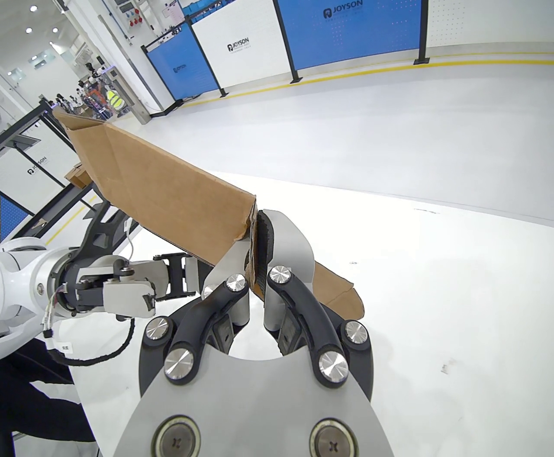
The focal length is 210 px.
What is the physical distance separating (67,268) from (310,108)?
228.4cm

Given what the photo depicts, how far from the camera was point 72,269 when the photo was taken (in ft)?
0.636

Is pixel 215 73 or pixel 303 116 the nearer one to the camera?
pixel 303 116

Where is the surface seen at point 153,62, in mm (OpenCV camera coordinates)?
(-1869, -2805, 3446)

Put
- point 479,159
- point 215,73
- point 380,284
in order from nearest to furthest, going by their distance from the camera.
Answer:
point 380,284
point 479,159
point 215,73

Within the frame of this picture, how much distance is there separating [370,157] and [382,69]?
1451mm

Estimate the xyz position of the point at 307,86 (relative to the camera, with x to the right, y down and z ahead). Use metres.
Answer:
(0.529, -1.634, 2.393)

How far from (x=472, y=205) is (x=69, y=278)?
141.8 cm

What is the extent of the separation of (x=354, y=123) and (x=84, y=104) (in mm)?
4738

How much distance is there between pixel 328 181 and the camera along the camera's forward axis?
1.350 metres

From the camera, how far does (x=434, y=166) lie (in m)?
1.123

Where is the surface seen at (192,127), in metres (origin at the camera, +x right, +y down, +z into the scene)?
(-1.000, -1.364, 2.933)

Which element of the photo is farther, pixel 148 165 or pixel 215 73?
pixel 215 73

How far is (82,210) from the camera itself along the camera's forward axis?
2467 mm

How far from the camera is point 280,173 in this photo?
1585 millimetres

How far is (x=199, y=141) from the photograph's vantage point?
2.531 meters

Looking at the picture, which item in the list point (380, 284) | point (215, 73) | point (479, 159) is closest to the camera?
point (380, 284)

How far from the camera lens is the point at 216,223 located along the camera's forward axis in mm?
120

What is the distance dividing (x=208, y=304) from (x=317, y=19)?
299.6 centimetres

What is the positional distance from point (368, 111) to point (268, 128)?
36.74 inches

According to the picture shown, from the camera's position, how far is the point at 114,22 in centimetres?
300.2

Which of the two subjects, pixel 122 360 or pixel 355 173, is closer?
pixel 122 360

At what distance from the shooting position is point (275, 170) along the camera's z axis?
1629mm
